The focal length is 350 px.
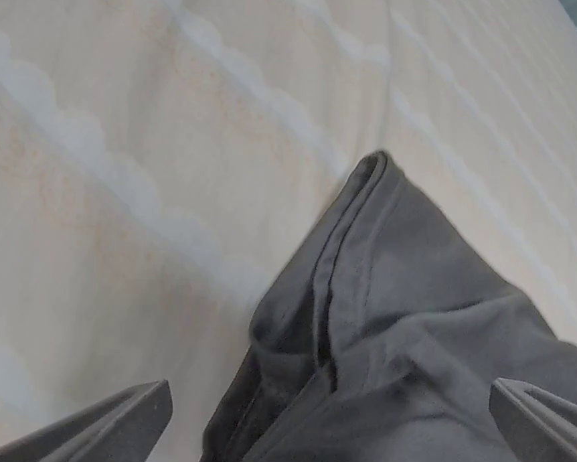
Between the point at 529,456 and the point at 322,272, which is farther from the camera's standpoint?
the point at 322,272

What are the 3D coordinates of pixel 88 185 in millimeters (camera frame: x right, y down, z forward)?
(-71, -15, 114)

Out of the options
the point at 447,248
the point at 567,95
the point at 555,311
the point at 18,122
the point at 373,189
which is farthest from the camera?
the point at 567,95

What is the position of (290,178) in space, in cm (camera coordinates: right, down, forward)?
(0.1, -2.3, 15.3)

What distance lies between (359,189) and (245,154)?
0.05 meters

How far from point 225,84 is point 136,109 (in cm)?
4.2

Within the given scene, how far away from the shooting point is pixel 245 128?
14.9cm

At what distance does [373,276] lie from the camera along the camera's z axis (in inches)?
5.59

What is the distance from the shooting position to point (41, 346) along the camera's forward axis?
0.10m

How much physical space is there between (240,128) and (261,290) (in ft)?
0.23

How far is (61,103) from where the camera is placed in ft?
0.38

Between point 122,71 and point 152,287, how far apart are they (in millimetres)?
86

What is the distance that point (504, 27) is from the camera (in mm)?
350

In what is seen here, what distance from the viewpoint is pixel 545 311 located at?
0.23m

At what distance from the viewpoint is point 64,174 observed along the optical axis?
0.11 m

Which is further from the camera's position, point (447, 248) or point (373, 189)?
point (447, 248)

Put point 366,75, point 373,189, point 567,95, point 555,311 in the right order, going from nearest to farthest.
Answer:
point 373,189, point 366,75, point 555,311, point 567,95

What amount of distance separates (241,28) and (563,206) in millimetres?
345

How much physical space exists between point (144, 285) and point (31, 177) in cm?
5.5

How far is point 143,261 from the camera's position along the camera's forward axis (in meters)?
0.12

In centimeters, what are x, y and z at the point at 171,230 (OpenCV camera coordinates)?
(-4.3, 0.0, 12.5)

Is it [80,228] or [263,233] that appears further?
[263,233]

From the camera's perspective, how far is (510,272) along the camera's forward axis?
21.6 cm
